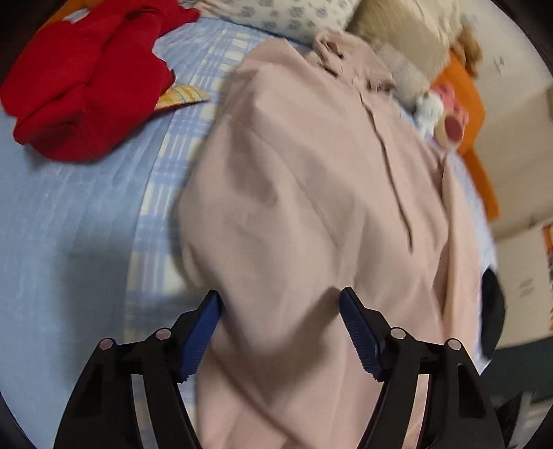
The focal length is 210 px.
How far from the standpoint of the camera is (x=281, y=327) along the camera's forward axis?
11.4 cm

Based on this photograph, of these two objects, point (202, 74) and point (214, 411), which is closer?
point (214, 411)

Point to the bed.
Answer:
(69,225)

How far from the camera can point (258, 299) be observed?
0.115 meters

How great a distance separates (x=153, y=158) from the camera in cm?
14.6

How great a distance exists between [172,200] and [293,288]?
4.18 inches

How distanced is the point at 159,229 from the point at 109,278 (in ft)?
0.171

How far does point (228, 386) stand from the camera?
0.371 ft

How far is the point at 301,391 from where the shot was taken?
4.21 inches

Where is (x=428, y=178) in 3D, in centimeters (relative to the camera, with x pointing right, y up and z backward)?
(23.5, 9.3, -26.5)

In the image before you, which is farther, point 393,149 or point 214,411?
point 393,149

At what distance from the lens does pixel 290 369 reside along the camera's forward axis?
0.369 feet

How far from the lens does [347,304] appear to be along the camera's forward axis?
112 mm

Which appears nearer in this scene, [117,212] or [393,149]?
[117,212]

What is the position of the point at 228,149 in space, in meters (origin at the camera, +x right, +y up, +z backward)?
(-0.035, 0.062, -0.139)

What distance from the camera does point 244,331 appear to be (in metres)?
0.113

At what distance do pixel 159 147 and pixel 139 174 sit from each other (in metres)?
0.029

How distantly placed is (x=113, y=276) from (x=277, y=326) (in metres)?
0.114
